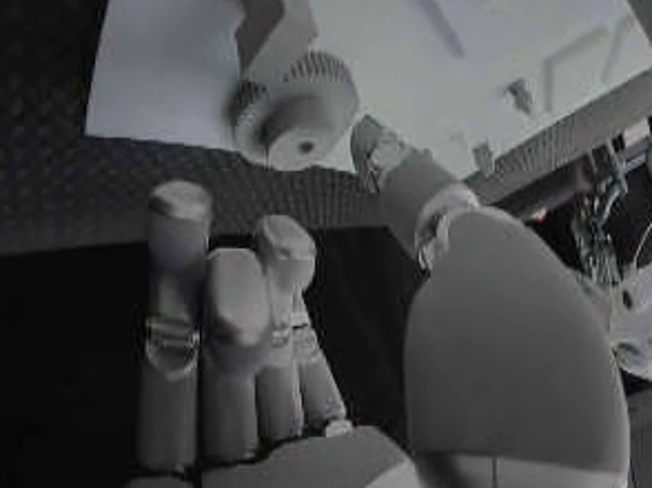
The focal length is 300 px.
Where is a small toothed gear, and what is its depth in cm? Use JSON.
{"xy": [293, 125], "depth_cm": 11.6}
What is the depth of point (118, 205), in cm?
14.3
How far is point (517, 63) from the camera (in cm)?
16.3
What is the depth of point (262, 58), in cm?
7.1
